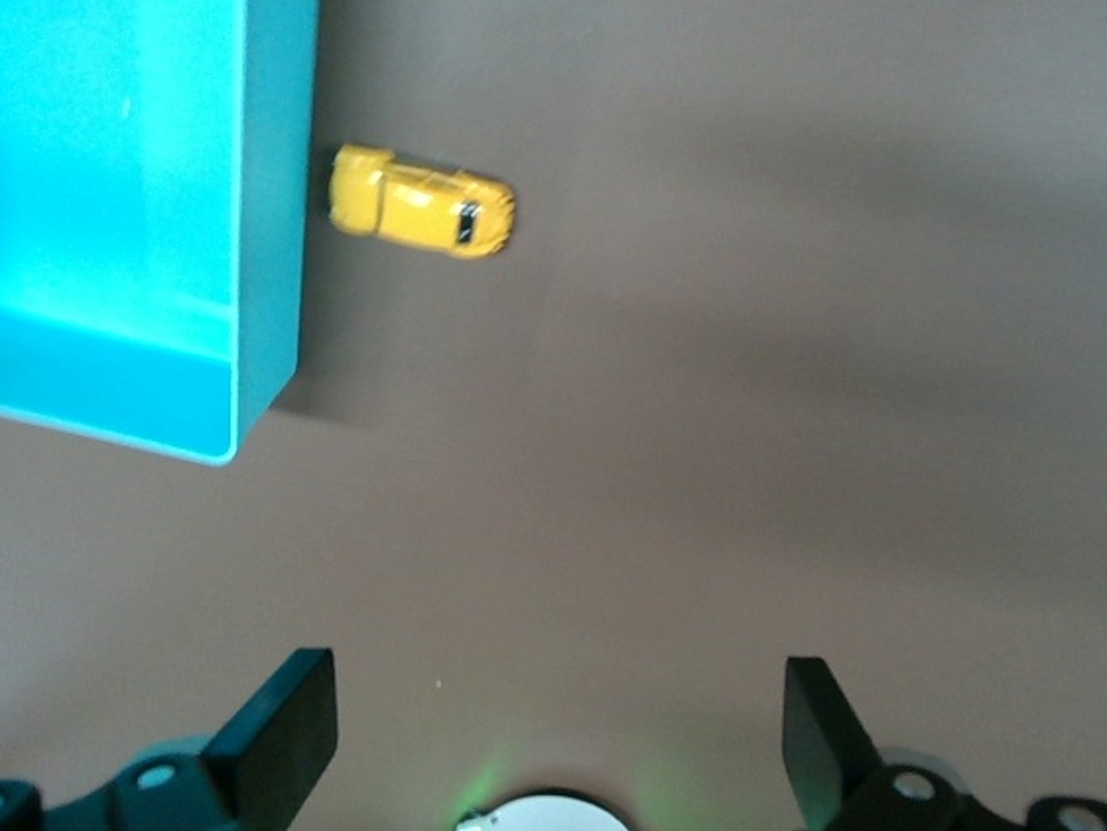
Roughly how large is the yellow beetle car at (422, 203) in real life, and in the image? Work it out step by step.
True size ~ 10.5 cm
Edge pixels: (332, 183), (512, 224)
Apparent size = sqrt((512 - 332)**2 + (224 - 183)**2) = 185 px
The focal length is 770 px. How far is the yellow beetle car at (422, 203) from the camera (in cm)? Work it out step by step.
Depth = focal length * true size / apparent size = 770 * 10.5 / 185 = 43.7 cm
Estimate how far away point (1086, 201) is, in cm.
43.7
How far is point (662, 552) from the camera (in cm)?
55.7
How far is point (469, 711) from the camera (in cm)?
63.8
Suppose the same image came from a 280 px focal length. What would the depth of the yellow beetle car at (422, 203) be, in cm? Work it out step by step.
Depth = focal length * true size / apparent size = 280 * 10.5 / 185 = 15.9 cm
